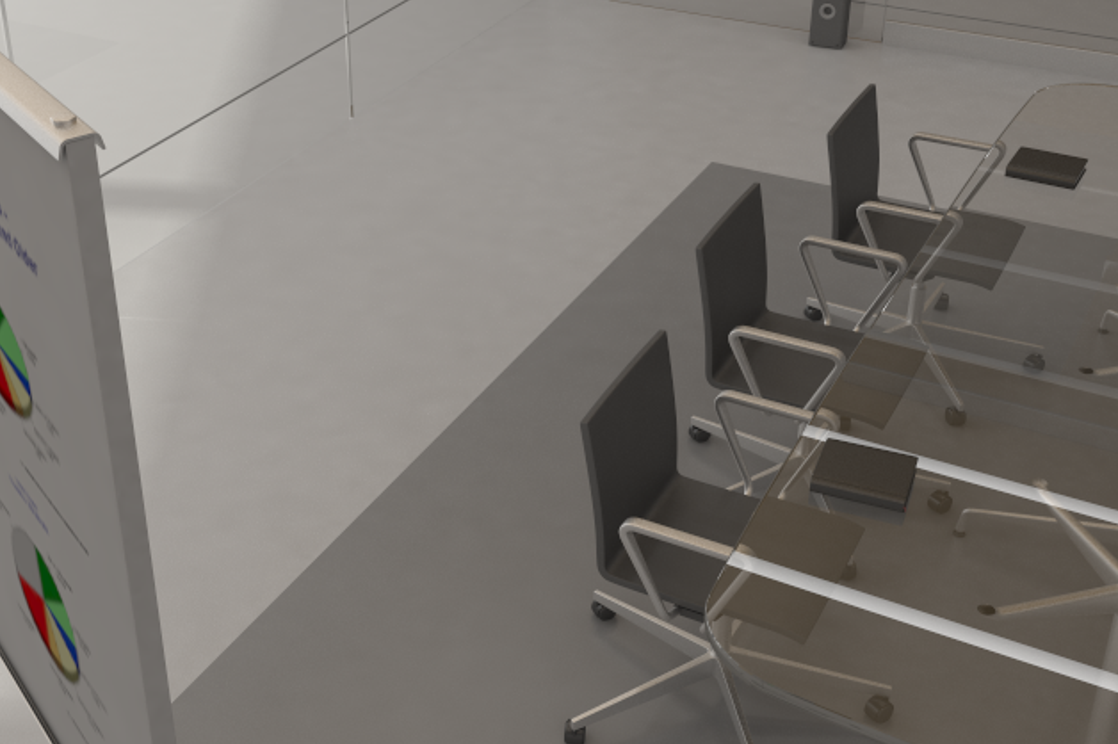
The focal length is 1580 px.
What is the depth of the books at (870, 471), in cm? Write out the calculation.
Edges: (815, 465), (912, 486)
Physical size ≈ 19.8 cm
Size in the image = √((912 - 815)² + (486 - 465)²) = 99 px
Depth = focal length · physical size / size in the image = 1580 · 19.8 / 99 = 316.0 cm
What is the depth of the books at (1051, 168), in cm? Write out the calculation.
Edges: (1008, 160), (1083, 176)
Physical size ≈ 21.1 cm
Size in the image = √((1083 - 1008)² + (176 - 160)²) = 77 px
Depth = focal length · physical size / size in the image = 1580 · 21.1 / 77 = 433.0 cm
